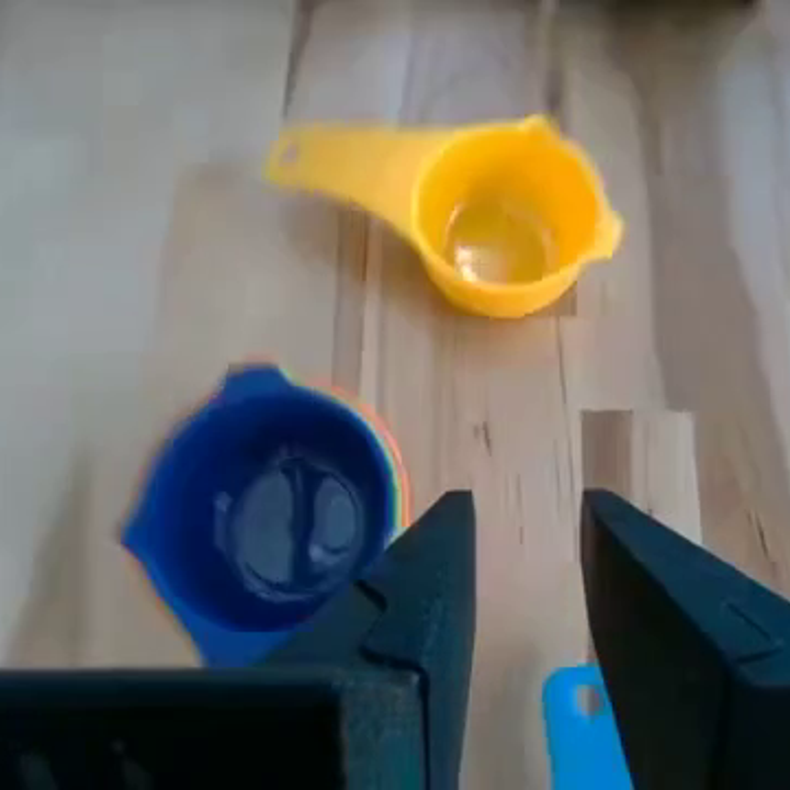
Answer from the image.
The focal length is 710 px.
Would choosing the yellow cup near (499,213) be an error if the request was for whichever of the yellow cup near (499,213) and the dark blue cup near (279,510) is further right in the image? Answer in JSON. Answer: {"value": "no"}
To push the yellow cup near (499,213) away from the dark blue cup near (279,510), should I put my hand on the left or right side of the yellow cup near (499,213), as seen from the camera? Answer in JSON. Answer: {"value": "left"}
